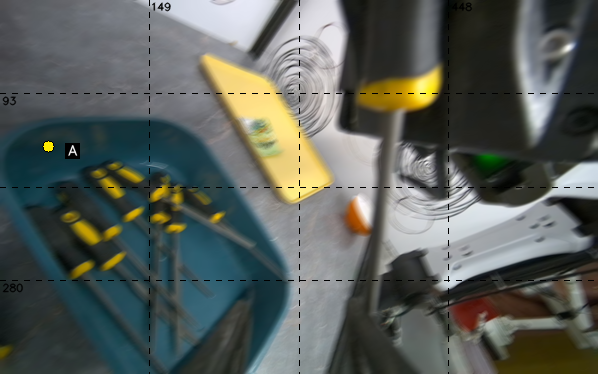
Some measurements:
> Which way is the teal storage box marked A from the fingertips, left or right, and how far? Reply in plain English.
Estimate: 21.0 cm to the left.
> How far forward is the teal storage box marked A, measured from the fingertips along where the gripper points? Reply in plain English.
Something like 11.1 cm.
